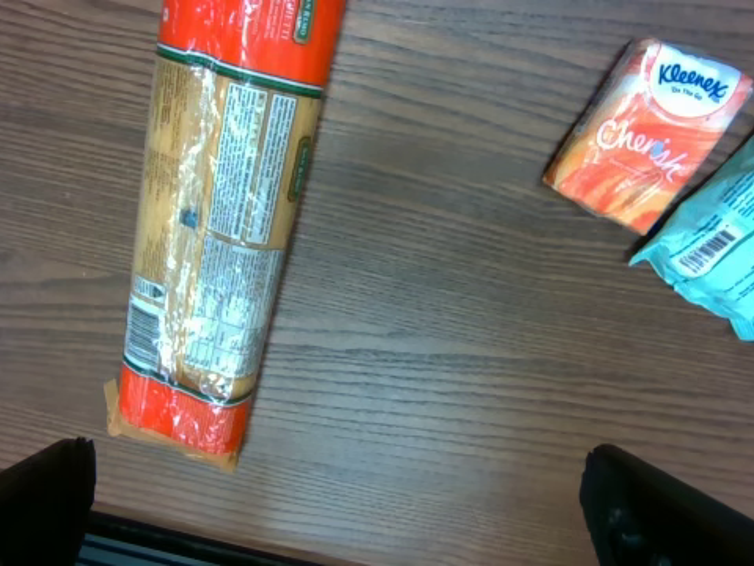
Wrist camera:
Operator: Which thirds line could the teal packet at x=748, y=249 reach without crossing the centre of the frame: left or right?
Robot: right
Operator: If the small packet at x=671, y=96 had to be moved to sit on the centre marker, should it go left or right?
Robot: left
